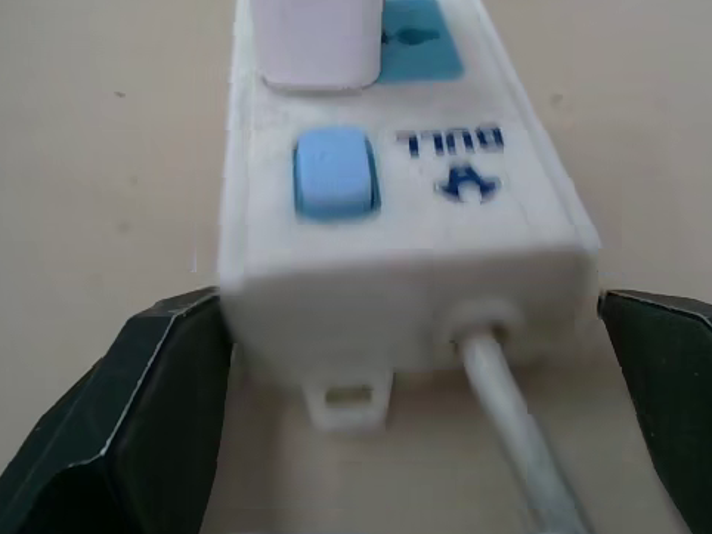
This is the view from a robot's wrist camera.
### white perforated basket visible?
nope

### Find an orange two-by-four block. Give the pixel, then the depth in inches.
orange two-by-four block not found

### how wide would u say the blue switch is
about 0.5 inches

